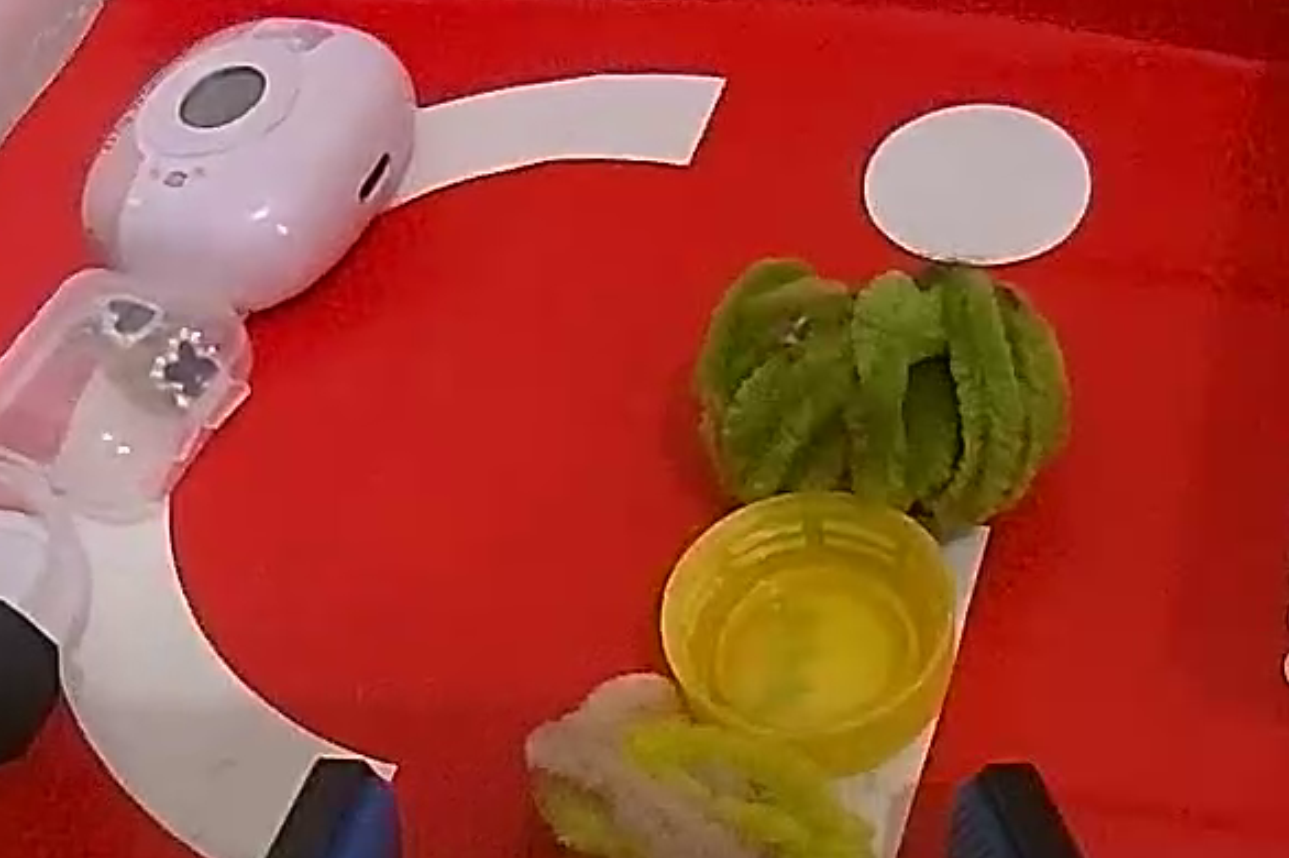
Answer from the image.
Q: Does the green scrunchie fall inside the right half of the frame?
A: yes
Q: Which side edge of the image, left or right, would the green scrunchie reach if pushed sideways along the longest route out?
A: left
